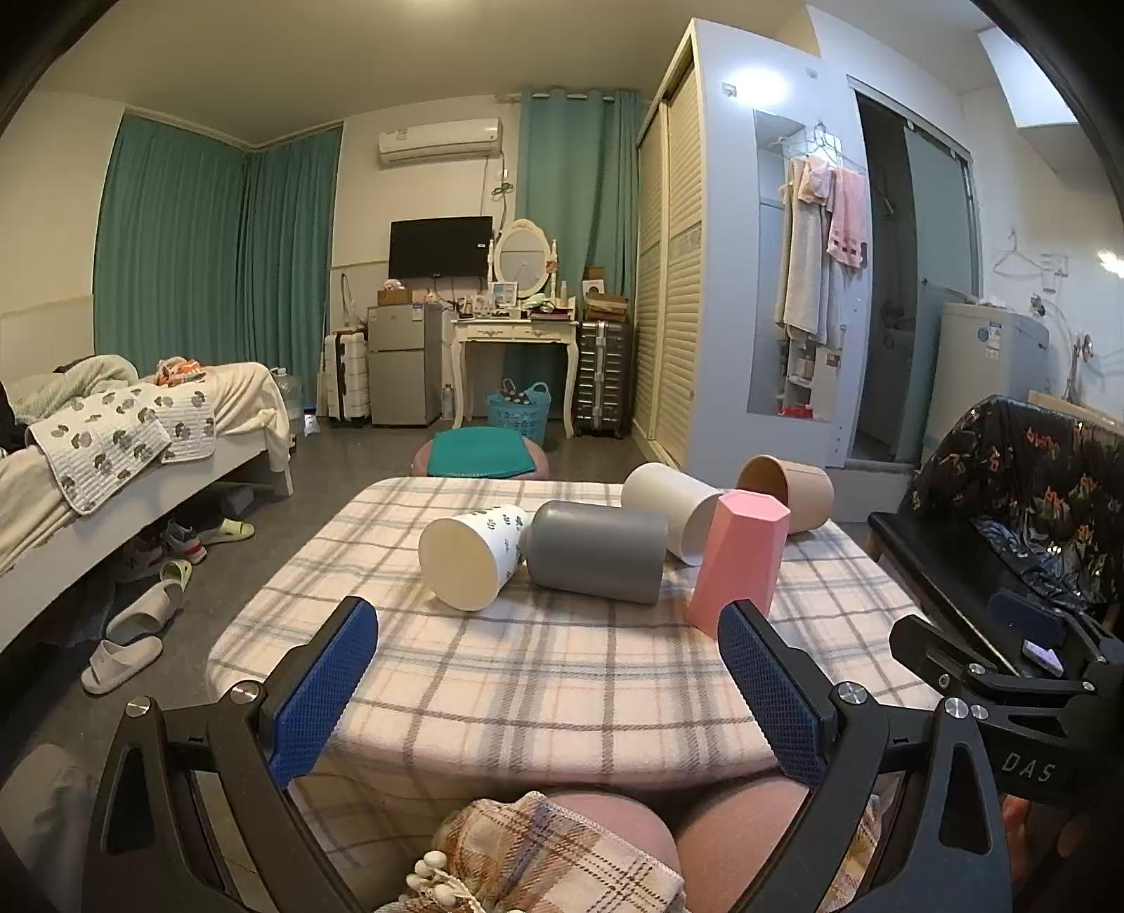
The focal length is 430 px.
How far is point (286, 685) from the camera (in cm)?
6.6
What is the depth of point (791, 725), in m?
0.06
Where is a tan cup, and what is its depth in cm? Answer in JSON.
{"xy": [801, 486], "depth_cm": 37.5}
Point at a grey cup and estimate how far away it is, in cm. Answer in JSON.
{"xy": [595, 550], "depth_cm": 29.8}
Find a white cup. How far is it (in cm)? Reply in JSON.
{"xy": [470, 553], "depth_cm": 29.1}
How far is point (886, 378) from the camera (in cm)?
201.0
